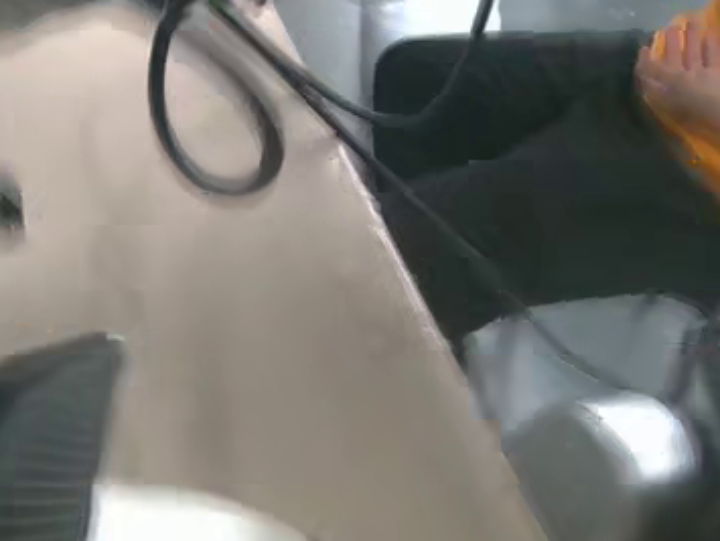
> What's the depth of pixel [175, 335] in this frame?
Depth: 26.6 centimeters.
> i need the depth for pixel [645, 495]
It's 32.3 centimeters away.
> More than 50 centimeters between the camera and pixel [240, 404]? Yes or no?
no
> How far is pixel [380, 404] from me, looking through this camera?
24.1 centimeters.
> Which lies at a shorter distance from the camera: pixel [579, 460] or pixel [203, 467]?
Pixel [203, 467], I think.
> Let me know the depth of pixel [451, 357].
Maybe 25.8 centimeters.
